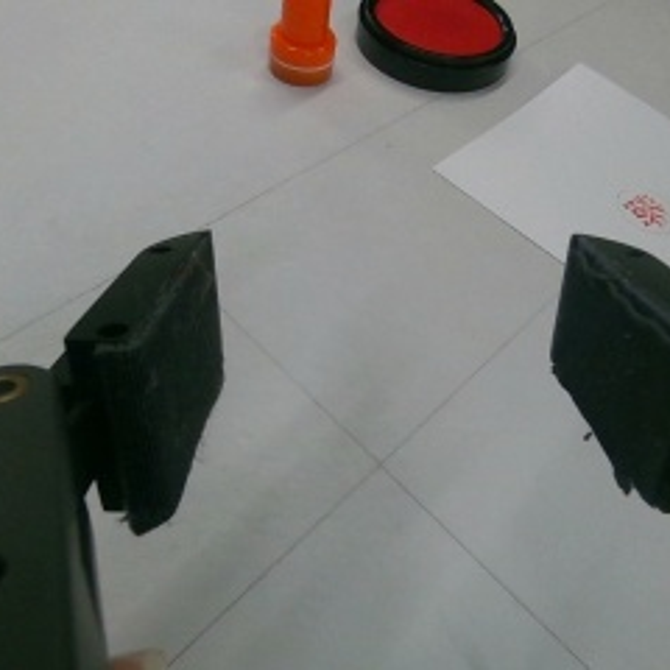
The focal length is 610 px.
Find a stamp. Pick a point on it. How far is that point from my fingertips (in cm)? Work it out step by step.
Where the fingertips would meet: at (375, 308), depth ~ 10.8 cm
Stamp: at (302, 43), depth ~ 22.9 cm
Ahead = object depth - fingertip depth = 22.9 - 10.8 = 12.1 cm
Right of the fingertips ~ -2.2 cm
Down from the fingertips ~ -10.6 cm
Straight-line distance = sqrt(ahead**2 + right**2 + down**2) = sqrt(12.1**2 + (-2.2)**2 + (-10.6)**2) = 16.2 cm
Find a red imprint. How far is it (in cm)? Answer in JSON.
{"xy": [646, 210], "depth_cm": 22.4}
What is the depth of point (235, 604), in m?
0.131
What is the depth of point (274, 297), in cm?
17.8
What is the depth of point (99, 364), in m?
0.075
